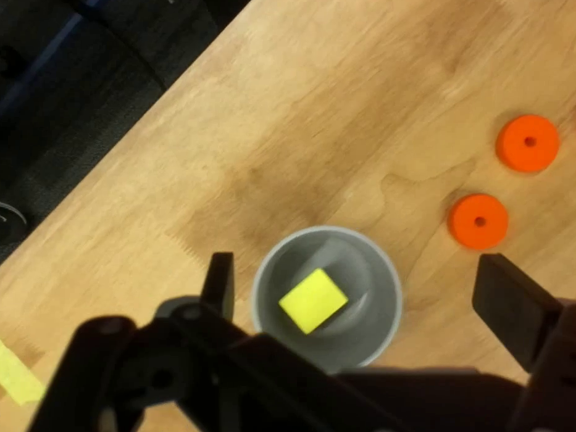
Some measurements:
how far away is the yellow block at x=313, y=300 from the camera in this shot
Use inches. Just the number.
11.3

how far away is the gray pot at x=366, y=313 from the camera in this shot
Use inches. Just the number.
11.9

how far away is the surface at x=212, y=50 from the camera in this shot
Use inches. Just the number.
12.6

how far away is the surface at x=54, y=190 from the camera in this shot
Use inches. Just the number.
43.9

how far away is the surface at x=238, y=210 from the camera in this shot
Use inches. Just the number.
12.7

